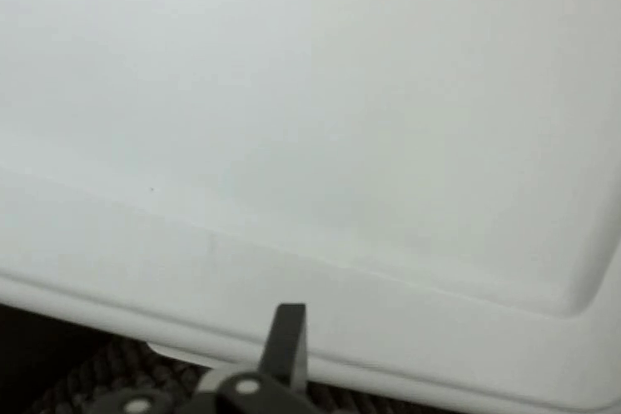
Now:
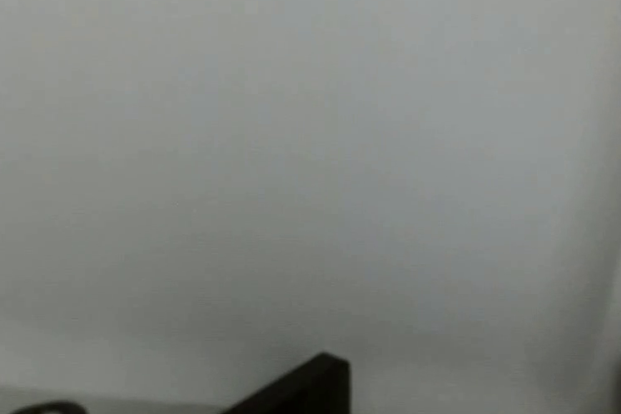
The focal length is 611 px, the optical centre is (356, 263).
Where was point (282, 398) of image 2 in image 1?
on the gripper
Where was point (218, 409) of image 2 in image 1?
on the gripper
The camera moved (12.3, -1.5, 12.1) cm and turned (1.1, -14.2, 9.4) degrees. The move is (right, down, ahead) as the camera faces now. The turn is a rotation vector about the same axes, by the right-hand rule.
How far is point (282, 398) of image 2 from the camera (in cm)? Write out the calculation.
In image 1: it moves with the camera, so can't triangulate
Depth ~ 11.3 cm
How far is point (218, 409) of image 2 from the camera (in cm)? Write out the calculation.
In image 1: it moves with the camera, so can't triangulate
Depth ~ 11.0 cm
